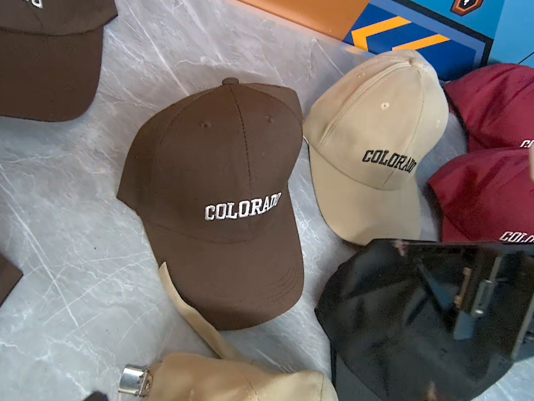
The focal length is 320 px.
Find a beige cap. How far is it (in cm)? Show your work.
Position in the image: (376, 122)
Edges: (309, 155), (437, 141)
Apparent size = sqrt((437 - 309)**2 + (155 - 141)**2) = 129 px
Physical size ~ 16.0 cm
Distance from the camera = focal length * physical size / apparent size = 320 * 16.0 / 129 = 39.7 cm
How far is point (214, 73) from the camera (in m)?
0.406
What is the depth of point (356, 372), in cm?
32.0
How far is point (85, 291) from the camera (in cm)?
28.9
